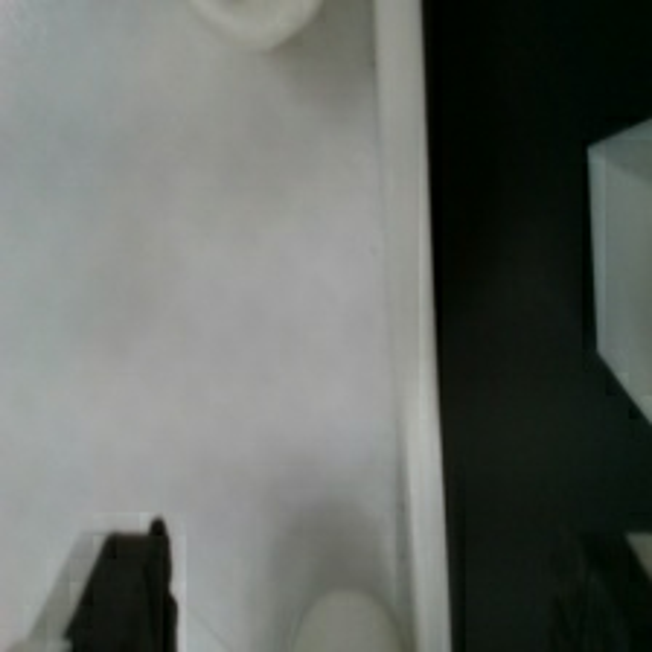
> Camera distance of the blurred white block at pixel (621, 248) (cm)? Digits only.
10.1
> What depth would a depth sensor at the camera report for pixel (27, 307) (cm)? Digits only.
11.2
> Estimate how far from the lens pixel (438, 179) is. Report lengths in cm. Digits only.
10.9
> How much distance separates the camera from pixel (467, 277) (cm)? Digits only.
11.4
